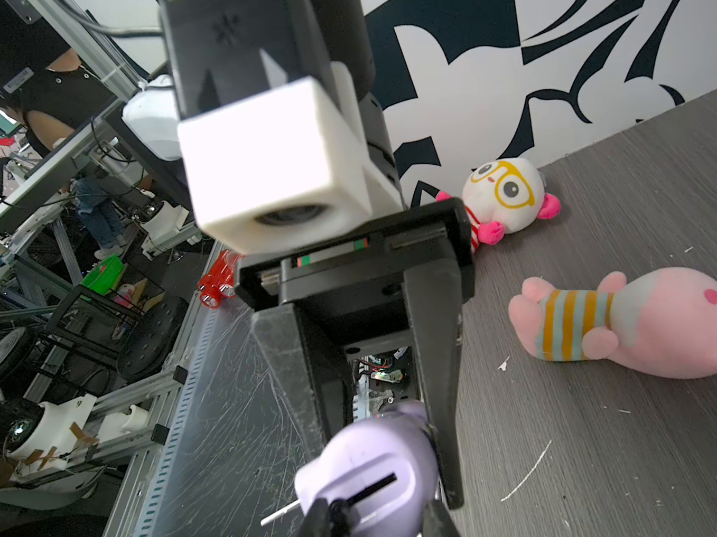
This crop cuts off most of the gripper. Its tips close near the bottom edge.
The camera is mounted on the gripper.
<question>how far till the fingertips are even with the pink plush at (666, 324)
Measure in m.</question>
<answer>0.206</answer>
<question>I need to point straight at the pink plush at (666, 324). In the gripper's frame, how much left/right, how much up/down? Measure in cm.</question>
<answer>23.8 to the right; 5.6 down</answer>
